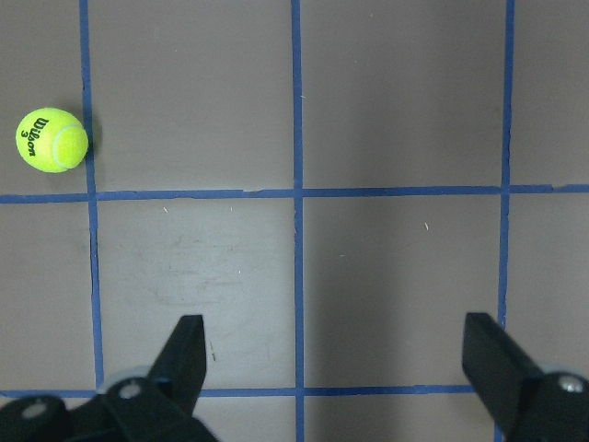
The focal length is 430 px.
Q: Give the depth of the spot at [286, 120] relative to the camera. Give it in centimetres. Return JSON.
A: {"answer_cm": 49.8}
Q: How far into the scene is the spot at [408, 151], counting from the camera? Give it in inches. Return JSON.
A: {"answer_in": 19.7}
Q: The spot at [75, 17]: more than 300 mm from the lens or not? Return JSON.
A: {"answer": true}
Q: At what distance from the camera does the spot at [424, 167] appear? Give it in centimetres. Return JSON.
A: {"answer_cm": 50.0}
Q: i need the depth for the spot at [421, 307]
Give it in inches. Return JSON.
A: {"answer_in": 19.7}
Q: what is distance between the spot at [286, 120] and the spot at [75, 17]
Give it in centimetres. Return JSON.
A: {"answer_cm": 27.0}
